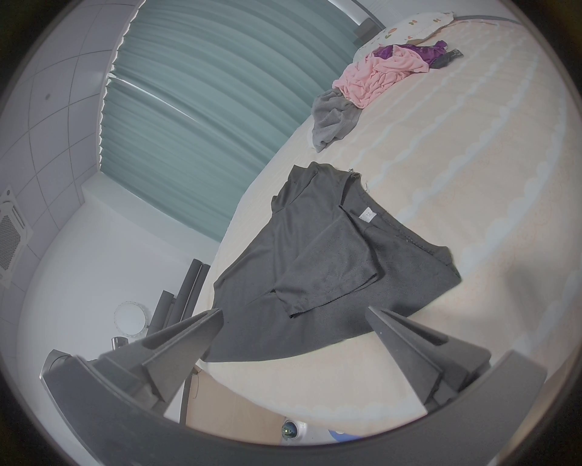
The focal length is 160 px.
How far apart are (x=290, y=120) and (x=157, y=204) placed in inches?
92.65

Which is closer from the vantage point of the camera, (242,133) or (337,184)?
(337,184)

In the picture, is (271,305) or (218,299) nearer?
(271,305)

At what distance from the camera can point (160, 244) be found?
1.942m

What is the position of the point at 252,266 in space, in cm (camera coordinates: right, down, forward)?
(-9.7, 8.6, 38.5)

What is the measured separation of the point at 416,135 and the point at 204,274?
2581 mm

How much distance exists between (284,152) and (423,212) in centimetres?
97.5

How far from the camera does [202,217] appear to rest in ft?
7.642

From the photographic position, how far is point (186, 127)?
134.2cm

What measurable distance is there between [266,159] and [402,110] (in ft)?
5.328

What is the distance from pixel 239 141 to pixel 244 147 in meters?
0.081

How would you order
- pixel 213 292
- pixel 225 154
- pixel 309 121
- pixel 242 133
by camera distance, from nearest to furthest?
pixel 213 292, pixel 309 121, pixel 242 133, pixel 225 154

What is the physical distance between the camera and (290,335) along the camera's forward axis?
17.2 centimetres

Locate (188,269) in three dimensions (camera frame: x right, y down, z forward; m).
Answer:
(-1.508, 0.546, 2.039)

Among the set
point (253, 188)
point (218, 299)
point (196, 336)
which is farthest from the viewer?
point (253, 188)

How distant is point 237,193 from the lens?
200.4 centimetres

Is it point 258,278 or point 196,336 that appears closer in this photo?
point 196,336

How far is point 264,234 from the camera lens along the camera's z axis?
41.4 centimetres

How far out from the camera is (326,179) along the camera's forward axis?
0.952ft

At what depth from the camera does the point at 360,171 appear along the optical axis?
0.231 metres

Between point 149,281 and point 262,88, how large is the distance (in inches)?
103.98

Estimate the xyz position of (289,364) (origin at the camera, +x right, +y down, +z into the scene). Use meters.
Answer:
(-0.001, 0.156, 0.154)

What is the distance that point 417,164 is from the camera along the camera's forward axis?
0.479 ft
